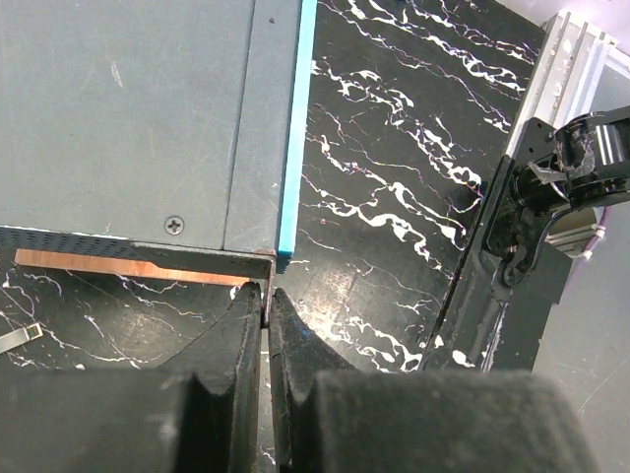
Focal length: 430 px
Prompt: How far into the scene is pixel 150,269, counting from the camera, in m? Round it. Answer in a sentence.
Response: The depth of pixel 150,269 is 0.40 meters.

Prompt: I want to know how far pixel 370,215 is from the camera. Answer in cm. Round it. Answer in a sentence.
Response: The camera sees pixel 370,215 at a depth of 49 centimeters.

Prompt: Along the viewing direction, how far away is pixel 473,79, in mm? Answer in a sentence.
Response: The camera sees pixel 473,79 at a depth of 579 millimeters.

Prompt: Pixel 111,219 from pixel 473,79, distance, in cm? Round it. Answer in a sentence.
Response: Pixel 111,219 and pixel 473,79 sit about 57 centimeters from each other.

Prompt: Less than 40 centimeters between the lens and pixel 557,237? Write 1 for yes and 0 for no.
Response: 0

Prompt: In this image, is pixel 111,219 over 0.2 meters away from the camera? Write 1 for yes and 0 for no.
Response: 0

